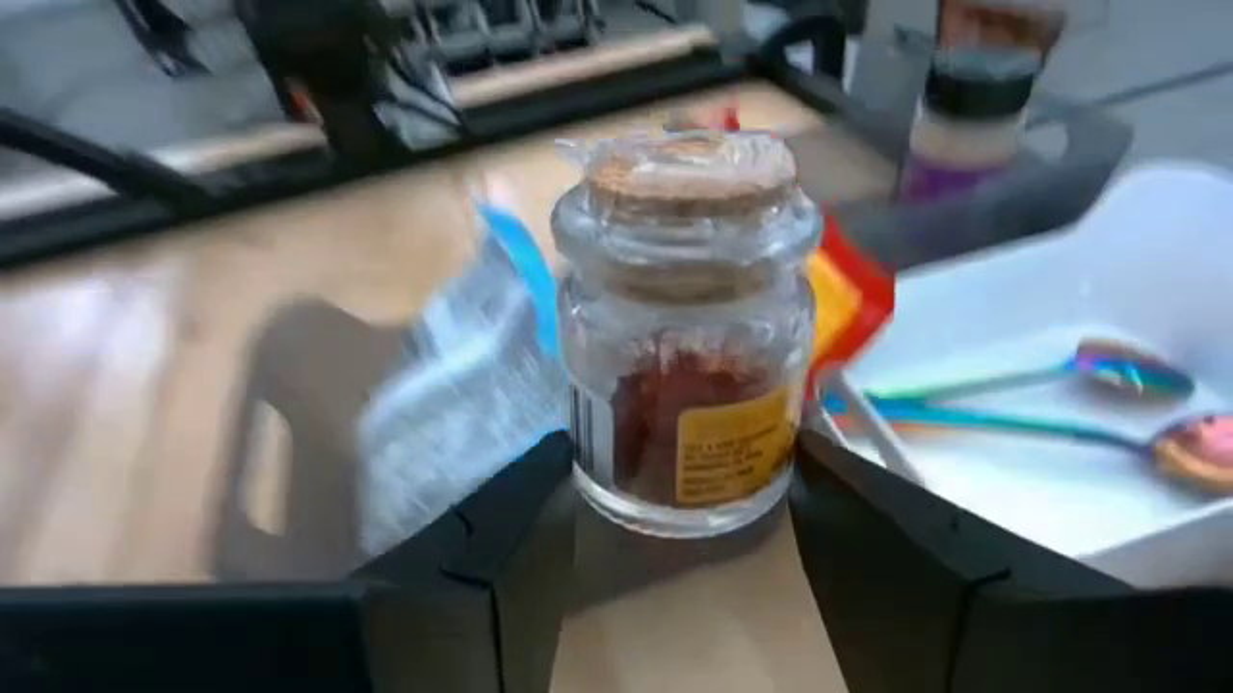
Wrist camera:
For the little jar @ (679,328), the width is 3.3cm.
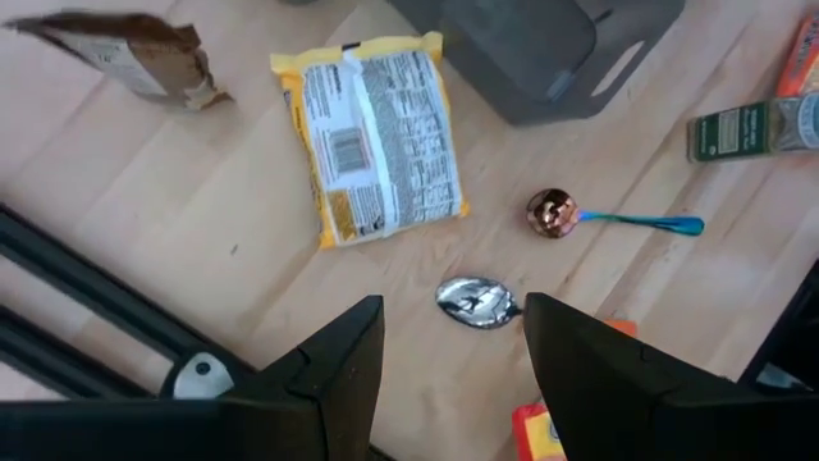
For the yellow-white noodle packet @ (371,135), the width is 10.5cm.
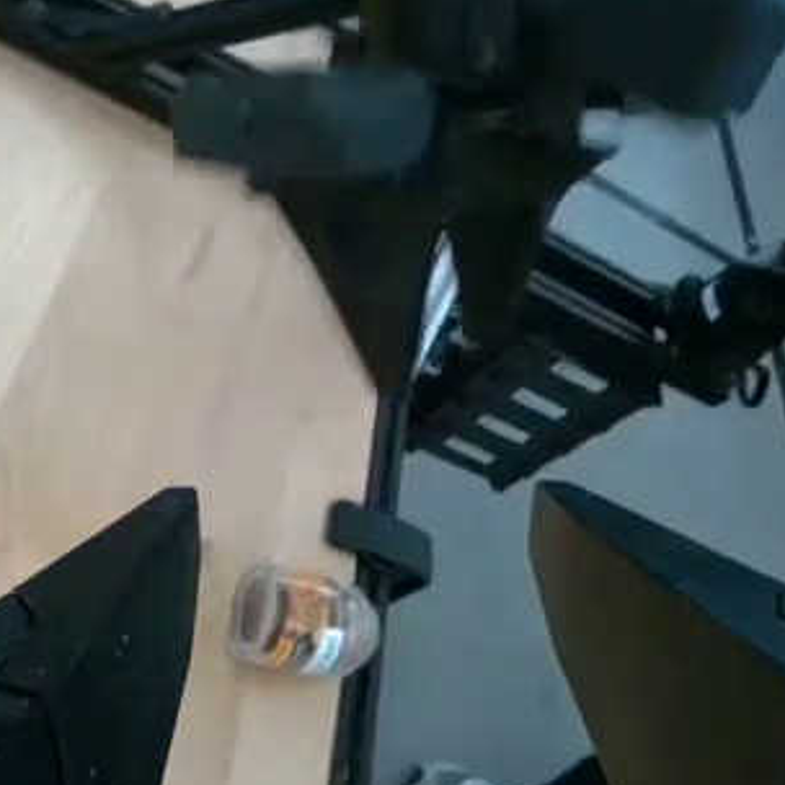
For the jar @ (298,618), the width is 4.4cm.
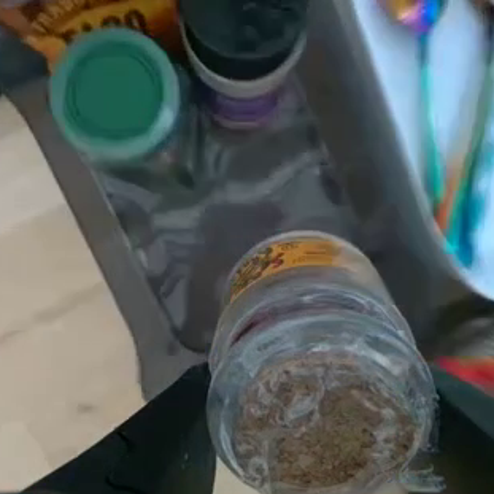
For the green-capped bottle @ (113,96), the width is 4.6cm.
